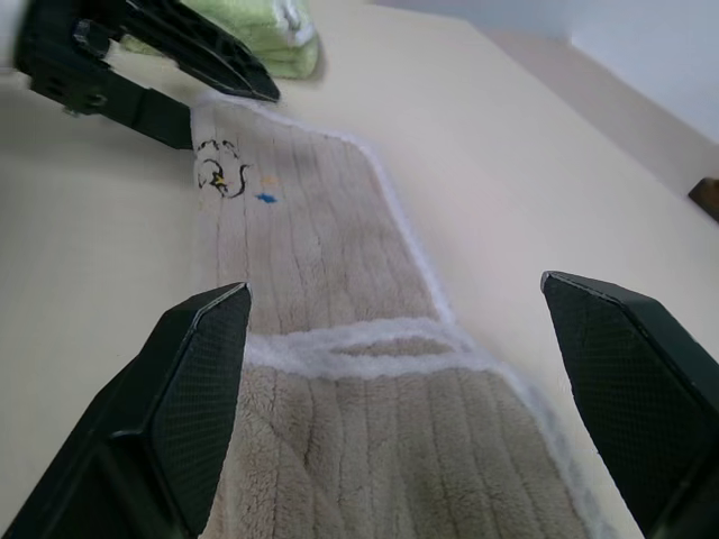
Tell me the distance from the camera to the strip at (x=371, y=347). 17.7 centimetres.
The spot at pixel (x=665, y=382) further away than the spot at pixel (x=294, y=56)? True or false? False.
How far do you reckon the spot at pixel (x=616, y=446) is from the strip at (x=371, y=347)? 10.9 centimetres.
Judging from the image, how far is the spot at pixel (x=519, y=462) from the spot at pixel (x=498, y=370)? 3.8 centimetres.
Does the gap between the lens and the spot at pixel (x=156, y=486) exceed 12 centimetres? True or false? False.
